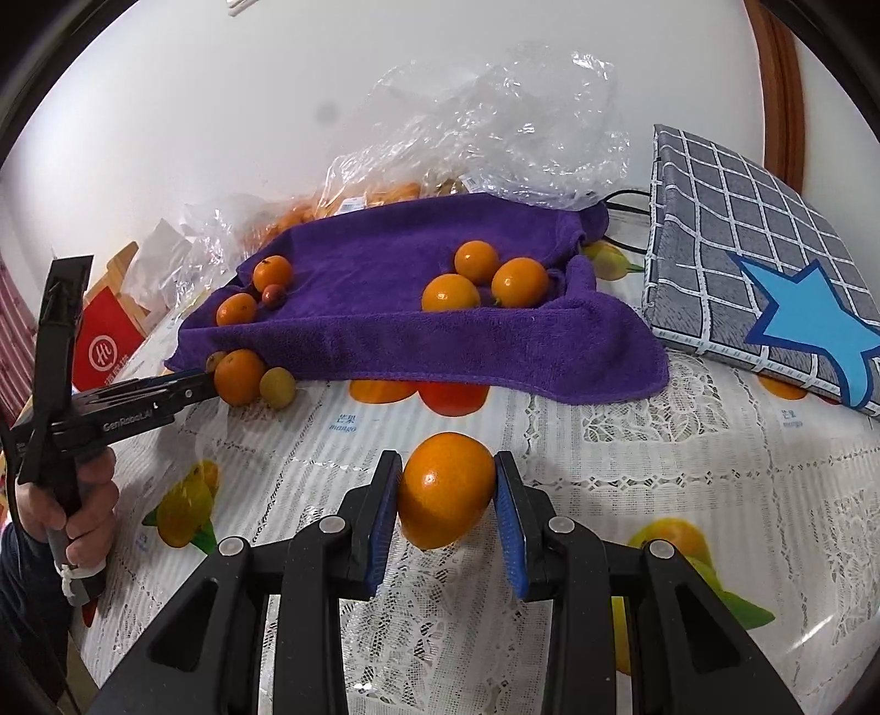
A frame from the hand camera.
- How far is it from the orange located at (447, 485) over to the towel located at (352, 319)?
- ~11.3cm
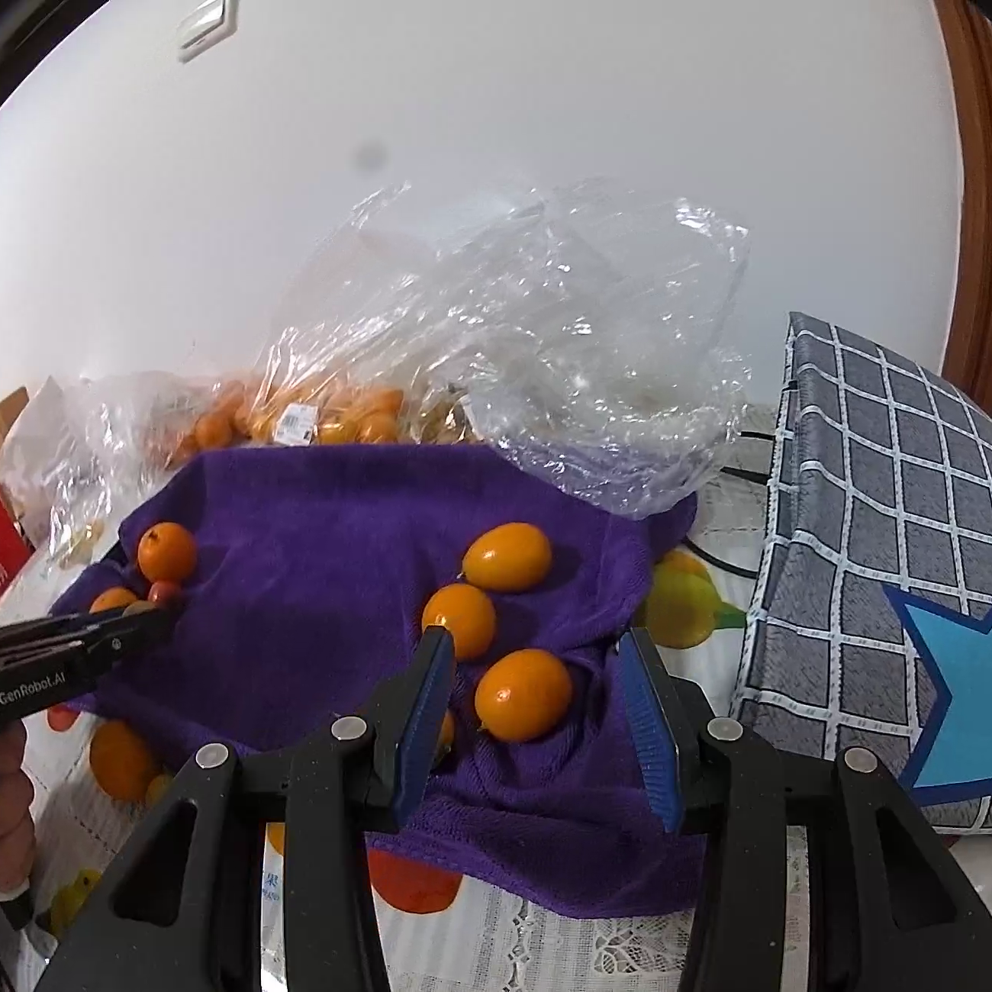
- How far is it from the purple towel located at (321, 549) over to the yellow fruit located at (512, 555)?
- ~12.7cm
